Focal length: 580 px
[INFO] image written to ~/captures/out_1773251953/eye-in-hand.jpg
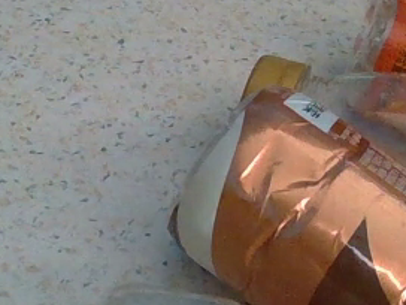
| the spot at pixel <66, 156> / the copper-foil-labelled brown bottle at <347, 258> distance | 11.9cm |
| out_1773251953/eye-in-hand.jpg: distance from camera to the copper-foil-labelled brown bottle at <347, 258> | 14.3cm |
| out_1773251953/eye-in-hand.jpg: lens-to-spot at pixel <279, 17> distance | 31.6cm |
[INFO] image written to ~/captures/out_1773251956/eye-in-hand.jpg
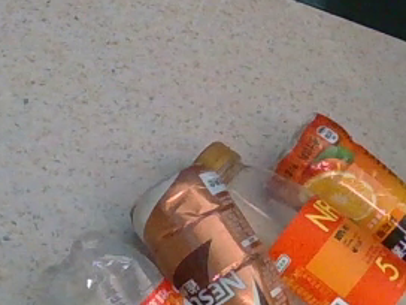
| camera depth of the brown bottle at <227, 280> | 30.6cm |
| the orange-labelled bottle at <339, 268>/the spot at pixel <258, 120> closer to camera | the orange-labelled bottle at <339, 268> |
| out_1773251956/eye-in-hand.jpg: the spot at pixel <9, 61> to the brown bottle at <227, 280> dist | 23.2cm |
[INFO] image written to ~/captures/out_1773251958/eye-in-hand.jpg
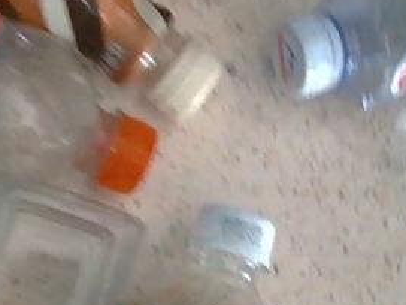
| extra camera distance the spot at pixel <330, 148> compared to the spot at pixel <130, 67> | 4.5cm |
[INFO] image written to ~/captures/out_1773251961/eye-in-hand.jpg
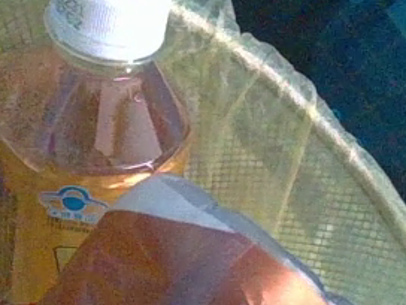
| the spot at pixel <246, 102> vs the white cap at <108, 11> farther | the spot at pixel <246, 102> |
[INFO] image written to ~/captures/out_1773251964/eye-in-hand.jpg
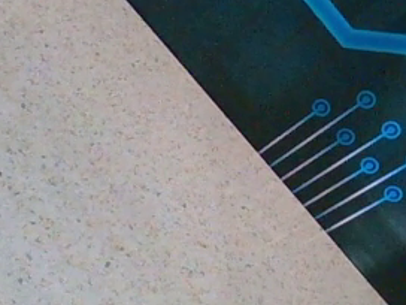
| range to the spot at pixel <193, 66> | 60.3cm |
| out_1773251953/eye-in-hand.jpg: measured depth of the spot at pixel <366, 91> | 20.7cm |
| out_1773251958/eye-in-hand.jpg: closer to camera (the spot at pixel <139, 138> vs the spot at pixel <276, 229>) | the spot at pixel <139, 138> |
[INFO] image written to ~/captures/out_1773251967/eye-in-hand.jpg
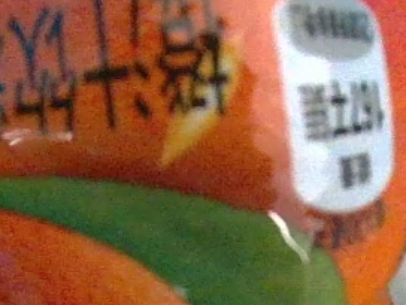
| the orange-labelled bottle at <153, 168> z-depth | 5.1cm |
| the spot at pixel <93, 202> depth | 5.2cm |
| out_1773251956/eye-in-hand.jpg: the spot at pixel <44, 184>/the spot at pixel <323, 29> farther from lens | the spot at pixel <323, 29> |
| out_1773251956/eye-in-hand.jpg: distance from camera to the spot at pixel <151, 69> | 46.8cm |
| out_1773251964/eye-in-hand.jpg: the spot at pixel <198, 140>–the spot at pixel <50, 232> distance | 20.2cm |
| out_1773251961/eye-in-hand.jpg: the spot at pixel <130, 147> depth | 16.0cm |
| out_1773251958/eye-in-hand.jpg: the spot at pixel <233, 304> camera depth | 24.9cm |
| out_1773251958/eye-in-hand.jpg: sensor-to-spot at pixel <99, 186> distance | 24.0cm |
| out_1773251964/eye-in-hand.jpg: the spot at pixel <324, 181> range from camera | 59.8cm |
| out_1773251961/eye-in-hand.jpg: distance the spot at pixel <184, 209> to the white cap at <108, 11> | 6.9cm |
